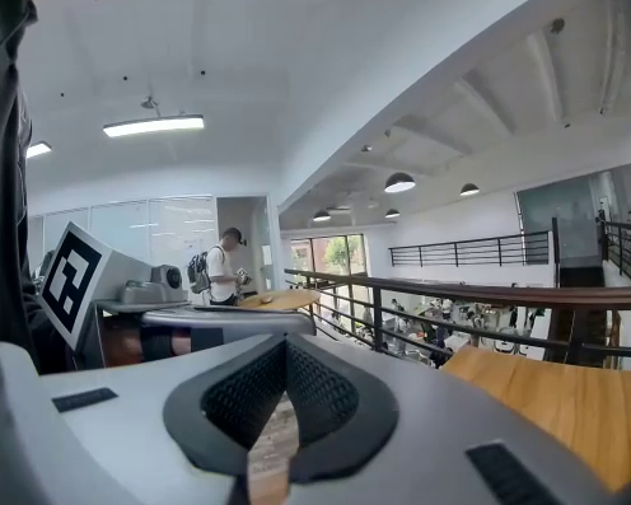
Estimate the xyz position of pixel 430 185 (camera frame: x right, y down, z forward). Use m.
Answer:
(3.946, -2.214, 5.957)

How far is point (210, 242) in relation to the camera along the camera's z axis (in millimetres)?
2729

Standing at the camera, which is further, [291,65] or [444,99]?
[444,99]

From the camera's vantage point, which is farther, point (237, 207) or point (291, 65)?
point (237, 207)

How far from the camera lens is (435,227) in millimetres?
6316

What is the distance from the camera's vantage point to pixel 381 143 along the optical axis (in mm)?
4028

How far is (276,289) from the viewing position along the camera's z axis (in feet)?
10.510

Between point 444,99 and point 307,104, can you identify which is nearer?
point 307,104

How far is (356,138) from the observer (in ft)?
4.665

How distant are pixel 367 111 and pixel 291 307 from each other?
1.773 meters

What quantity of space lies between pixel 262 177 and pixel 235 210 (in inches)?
31.09

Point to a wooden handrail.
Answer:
(492, 295)

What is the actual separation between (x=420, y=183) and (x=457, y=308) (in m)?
4.650

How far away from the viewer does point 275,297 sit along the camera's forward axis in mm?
2245

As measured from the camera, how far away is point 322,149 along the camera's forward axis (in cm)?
182.4

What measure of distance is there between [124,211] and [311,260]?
5875mm

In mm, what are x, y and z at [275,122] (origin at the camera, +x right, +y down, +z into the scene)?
(-633, -2217, 2837)

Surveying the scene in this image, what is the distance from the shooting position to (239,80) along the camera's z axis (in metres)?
1.896
